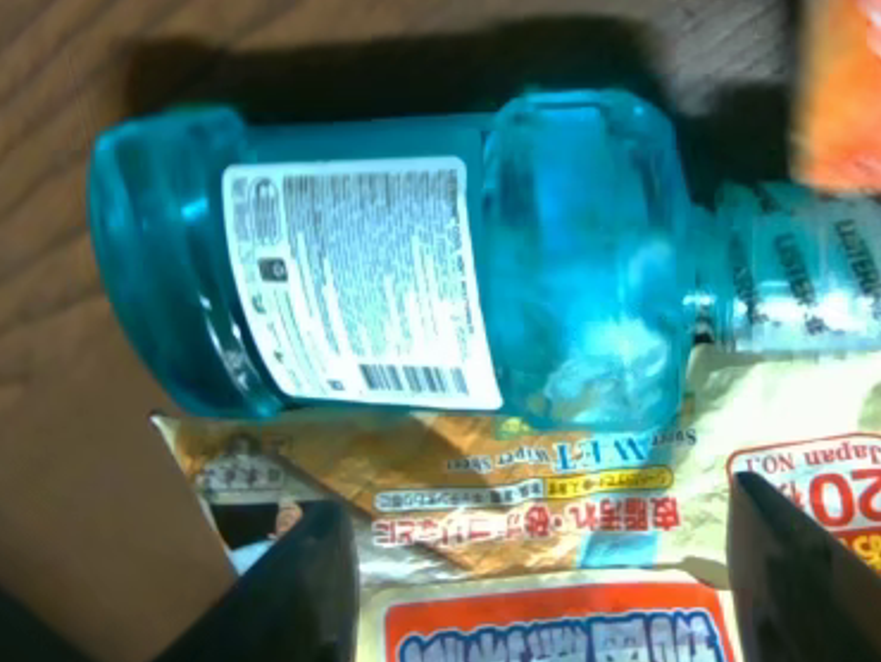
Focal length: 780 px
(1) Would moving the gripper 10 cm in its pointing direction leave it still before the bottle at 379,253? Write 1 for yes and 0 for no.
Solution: 0
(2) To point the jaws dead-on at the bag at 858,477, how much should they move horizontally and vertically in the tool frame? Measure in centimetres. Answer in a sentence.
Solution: Shift 6.4 cm right and 2.4 cm down.
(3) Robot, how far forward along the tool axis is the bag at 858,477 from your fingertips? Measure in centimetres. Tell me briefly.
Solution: About 4.4 cm, forward only.
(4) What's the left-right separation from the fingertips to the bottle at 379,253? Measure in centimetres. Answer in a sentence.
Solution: That's 2.5 cm left.
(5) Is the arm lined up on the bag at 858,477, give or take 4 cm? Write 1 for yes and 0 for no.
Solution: 0
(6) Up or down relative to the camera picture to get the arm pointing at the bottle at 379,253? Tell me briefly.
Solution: Direction: up.
